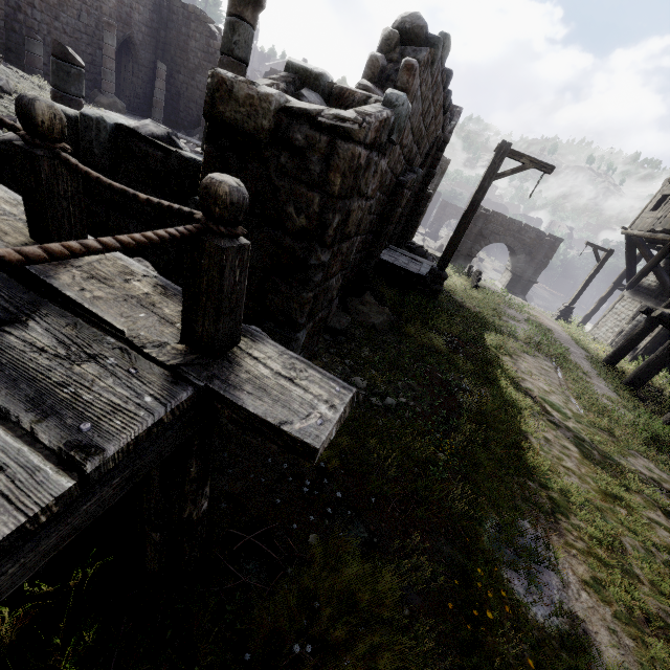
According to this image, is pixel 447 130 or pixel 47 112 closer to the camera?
pixel 47 112

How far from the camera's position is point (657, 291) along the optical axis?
16875 millimetres

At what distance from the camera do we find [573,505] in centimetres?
441

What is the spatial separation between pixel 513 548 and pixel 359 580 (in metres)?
1.95

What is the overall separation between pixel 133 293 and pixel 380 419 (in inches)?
144

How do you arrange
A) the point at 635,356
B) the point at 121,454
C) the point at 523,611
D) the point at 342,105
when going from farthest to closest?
the point at 635,356 > the point at 342,105 > the point at 523,611 > the point at 121,454

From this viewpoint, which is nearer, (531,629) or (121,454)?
(121,454)

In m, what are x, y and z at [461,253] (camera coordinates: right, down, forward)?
(10.83, -6.97, 28.77)

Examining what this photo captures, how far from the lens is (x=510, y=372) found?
7719mm

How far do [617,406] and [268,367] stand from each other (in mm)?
10181

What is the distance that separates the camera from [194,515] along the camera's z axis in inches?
81.4

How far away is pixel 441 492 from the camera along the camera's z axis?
4012mm

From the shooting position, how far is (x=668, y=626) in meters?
3.32

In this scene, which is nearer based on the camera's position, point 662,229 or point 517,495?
point 517,495

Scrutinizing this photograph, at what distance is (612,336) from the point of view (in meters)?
18.3

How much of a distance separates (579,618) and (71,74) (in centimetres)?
1108

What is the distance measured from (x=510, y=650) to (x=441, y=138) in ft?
49.2

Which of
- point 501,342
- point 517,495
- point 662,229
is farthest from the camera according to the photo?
point 662,229

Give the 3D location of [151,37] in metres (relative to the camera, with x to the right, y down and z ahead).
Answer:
(-11.59, -18.80, 21.14)

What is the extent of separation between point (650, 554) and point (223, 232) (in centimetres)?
608

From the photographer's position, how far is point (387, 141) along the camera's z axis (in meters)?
3.45

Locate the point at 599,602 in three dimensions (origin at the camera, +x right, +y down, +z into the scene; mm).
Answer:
(2561, 2592, 3246)

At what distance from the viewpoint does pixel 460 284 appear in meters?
17.6
